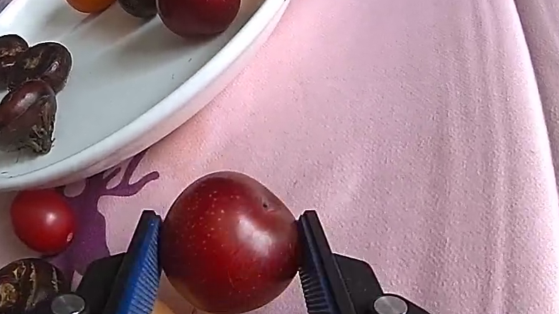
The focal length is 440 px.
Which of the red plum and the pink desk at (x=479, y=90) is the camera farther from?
It would be the pink desk.
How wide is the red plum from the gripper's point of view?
1.4 in, roughly.
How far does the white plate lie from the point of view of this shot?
6.0 in.
